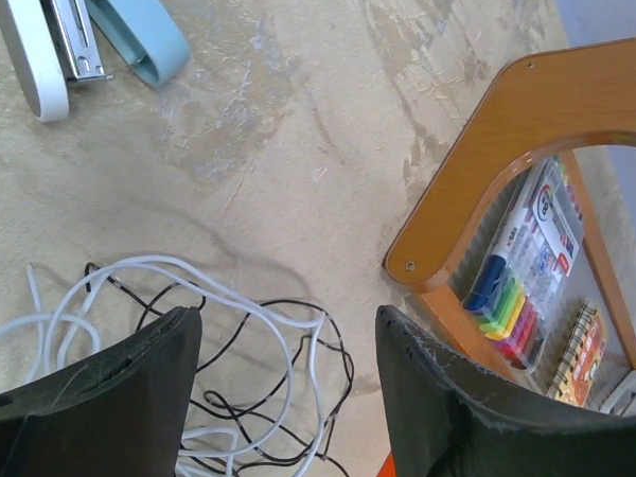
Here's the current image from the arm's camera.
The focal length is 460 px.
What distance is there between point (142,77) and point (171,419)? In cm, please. About 12.4 cm.
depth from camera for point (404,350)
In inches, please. Somewhere near 4.2 in.
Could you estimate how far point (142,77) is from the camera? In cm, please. I'd say 17.1 cm.
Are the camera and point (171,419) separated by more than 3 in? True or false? True.
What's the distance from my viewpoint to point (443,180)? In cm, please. Roughly 28.7 cm.
